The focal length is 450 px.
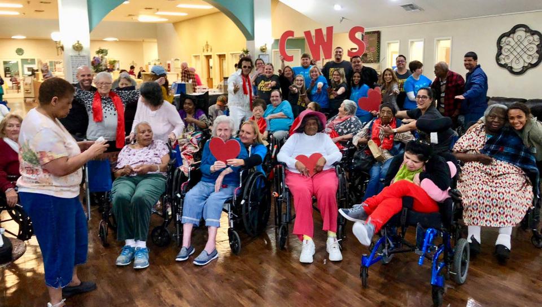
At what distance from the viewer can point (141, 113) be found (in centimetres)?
381

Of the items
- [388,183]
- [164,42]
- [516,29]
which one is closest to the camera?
[388,183]

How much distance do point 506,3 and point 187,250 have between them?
248 inches

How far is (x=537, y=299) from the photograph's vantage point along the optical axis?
8.51 ft

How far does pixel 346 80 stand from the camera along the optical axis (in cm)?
575

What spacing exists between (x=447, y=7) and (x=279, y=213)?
5.83 m

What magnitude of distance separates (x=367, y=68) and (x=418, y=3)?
2.94 meters

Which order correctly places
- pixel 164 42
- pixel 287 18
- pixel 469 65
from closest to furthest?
pixel 469 65 < pixel 287 18 < pixel 164 42

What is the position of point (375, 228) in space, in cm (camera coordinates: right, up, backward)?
(61, -44, -262)

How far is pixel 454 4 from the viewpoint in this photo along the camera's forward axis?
7.48 metres

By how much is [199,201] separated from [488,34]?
20.7ft

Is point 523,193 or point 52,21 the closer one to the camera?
point 523,193

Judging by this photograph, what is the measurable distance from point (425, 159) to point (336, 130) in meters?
1.72

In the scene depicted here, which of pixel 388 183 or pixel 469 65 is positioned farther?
pixel 469 65

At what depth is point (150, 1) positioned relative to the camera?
1070cm

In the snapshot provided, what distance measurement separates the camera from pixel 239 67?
5.84m

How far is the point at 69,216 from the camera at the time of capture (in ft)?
7.70

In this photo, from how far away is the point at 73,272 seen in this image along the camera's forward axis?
2.60 meters

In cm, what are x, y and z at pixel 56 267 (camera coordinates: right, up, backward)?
(-112, -59, -236)

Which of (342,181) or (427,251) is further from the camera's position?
(342,181)

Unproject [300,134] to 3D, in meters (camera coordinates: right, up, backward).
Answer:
(0.24, 0.15, -3.65)

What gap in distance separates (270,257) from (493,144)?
186 centimetres

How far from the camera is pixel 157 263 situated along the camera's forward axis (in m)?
3.21
